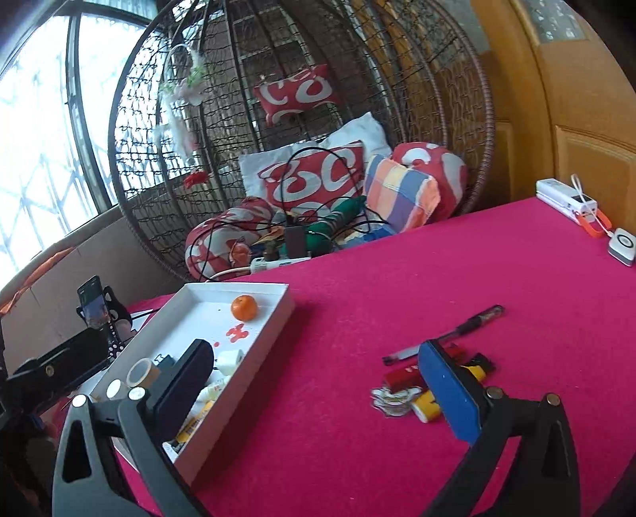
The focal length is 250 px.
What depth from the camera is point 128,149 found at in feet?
1.612

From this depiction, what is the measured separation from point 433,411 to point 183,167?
91.3cm

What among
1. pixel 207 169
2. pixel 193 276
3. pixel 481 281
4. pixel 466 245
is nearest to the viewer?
pixel 481 281

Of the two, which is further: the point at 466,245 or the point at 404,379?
the point at 466,245

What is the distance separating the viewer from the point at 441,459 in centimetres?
12.4

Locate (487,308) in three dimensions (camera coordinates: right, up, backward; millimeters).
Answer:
(192, -45, -223)

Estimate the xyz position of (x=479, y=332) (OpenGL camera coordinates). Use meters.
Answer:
(0.168, -0.066, -0.204)

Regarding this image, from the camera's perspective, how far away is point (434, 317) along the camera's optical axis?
0.810 ft

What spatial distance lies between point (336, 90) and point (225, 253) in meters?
0.756

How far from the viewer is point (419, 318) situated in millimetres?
254

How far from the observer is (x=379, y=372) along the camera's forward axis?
0.712 ft

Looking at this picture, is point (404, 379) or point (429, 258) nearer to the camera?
point (404, 379)

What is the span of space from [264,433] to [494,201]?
80.9 centimetres

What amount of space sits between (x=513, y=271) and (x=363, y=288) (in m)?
0.215

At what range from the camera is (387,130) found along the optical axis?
0.771 meters

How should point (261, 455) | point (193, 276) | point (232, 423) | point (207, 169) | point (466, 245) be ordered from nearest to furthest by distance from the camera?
1. point (261, 455)
2. point (232, 423)
3. point (466, 245)
4. point (193, 276)
5. point (207, 169)

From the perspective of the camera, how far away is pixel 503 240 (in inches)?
11.69

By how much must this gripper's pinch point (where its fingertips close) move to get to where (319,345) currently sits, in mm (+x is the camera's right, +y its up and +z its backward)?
(4, -53, -144)

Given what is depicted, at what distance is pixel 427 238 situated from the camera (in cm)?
38.0

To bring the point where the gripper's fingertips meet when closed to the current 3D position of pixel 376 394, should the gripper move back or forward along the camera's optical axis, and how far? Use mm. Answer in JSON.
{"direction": "forward", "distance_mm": 55}

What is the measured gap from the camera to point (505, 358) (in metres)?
0.166

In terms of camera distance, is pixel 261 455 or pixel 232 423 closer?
pixel 261 455

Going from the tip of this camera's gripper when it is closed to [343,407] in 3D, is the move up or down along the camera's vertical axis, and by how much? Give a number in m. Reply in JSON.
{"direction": "down", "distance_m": 0.091}

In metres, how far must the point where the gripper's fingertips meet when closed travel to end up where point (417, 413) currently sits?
0.119

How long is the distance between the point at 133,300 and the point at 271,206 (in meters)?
0.557

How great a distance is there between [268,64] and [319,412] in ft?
3.605

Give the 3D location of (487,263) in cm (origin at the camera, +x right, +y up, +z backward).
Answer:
(23.7, 0.7, -27.8)
